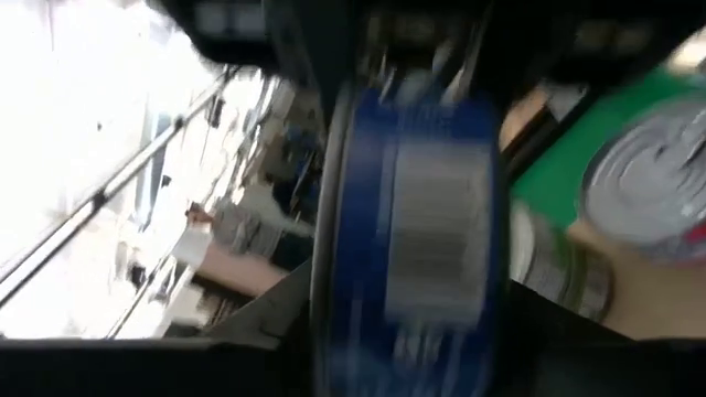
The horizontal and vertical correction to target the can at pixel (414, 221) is 0.1 cm right and 2.9 cm up.
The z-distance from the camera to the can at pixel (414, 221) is 6.7 cm.
